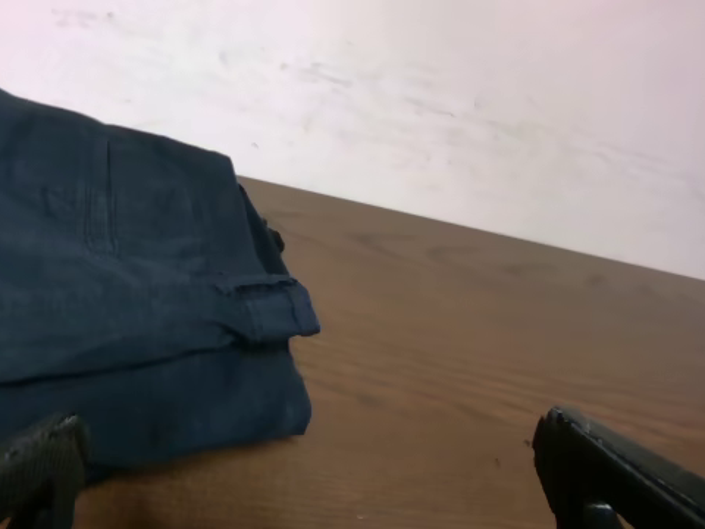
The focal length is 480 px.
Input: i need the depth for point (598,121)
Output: Around 24.7 inches.
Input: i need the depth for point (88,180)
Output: Around 11.6 inches.
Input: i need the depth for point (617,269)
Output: Around 29.0 inches.
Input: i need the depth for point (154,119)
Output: Around 21.4 inches.
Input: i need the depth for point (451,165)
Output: Around 24.8 inches.
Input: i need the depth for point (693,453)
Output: Around 16.4 inches.
